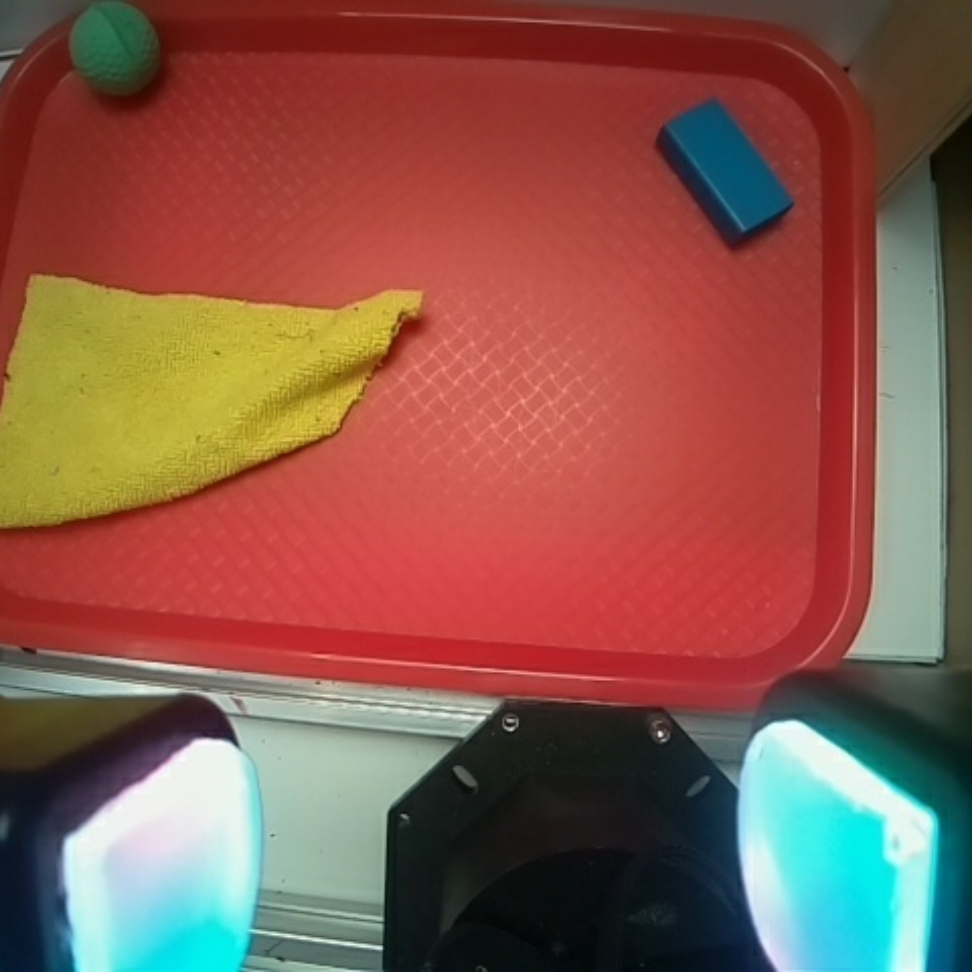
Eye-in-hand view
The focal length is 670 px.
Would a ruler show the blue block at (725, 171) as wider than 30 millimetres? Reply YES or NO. YES
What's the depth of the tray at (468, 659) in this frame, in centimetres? 31.4 centimetres
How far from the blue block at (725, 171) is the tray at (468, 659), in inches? 10.9 inches
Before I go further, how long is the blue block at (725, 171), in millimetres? 73 millimetres
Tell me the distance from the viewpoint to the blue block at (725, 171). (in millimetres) 332 millimetres
